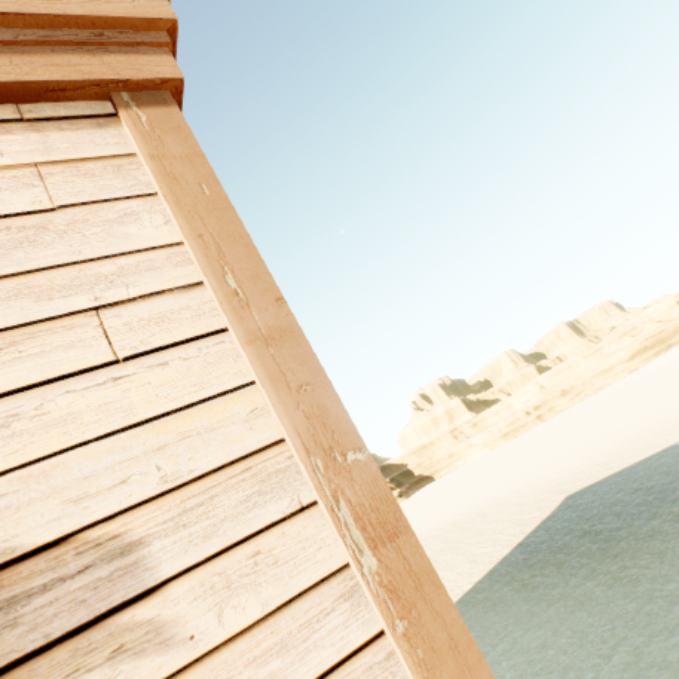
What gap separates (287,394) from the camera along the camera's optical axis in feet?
3.95

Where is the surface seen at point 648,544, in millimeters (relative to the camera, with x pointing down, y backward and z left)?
(6025, -13498, -8993)

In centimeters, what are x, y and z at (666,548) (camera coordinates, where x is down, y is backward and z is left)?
(576, -1263, -891)

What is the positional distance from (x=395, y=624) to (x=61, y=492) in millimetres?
772

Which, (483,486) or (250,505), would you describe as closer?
(250,505)

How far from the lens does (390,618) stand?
3.34 ft

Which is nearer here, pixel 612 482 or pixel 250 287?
pixel 250 287

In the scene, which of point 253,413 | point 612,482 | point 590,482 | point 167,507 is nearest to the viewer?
point 167,507

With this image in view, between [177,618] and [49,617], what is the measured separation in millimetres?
229

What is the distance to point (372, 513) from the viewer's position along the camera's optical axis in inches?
44.3

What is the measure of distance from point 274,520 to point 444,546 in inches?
1214

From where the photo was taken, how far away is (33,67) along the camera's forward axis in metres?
1.39

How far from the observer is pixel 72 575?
0.88m

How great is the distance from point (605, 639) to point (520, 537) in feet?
39.8

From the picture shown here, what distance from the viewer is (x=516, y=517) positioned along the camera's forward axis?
25.8m

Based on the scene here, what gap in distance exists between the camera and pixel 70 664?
2.67 feet

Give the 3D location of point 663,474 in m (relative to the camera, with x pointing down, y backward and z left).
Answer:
(5.65, -19.33, -13.32)

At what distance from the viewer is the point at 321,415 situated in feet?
3.97

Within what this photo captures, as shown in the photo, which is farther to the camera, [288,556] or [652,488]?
[652,488]

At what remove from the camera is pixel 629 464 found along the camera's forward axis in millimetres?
24104

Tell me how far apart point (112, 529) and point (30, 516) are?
15 centimetres

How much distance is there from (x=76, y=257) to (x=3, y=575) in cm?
75

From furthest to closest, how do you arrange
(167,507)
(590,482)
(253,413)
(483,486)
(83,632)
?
1. (483,486)
2. (590,482)
3. (253,413)
4. (167,507)
5. (83,632)
